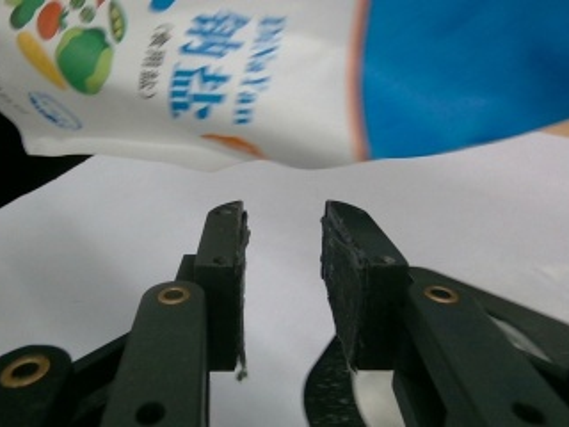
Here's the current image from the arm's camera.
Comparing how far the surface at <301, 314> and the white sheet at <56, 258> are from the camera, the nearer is the surface at <301, 314>.
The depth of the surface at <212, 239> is 3 inches.
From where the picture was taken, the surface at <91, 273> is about 11 inches away.
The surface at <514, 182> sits 12 inches from the camera.
